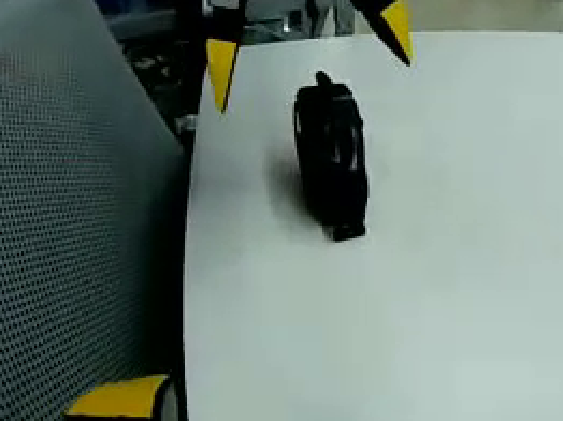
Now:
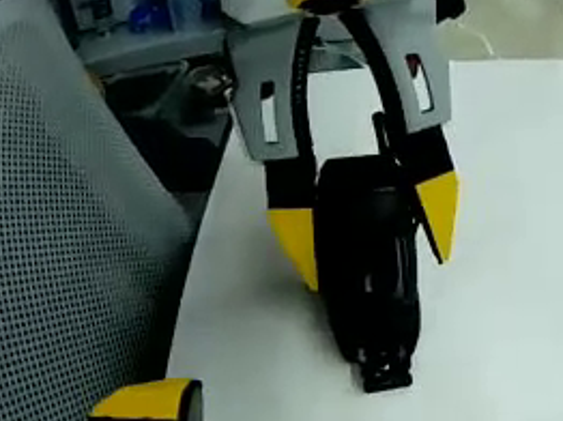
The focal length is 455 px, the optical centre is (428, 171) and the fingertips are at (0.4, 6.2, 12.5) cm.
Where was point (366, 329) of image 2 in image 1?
[332, 201]
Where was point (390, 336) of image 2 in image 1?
[350, 210]
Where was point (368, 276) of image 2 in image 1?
[336, 147]
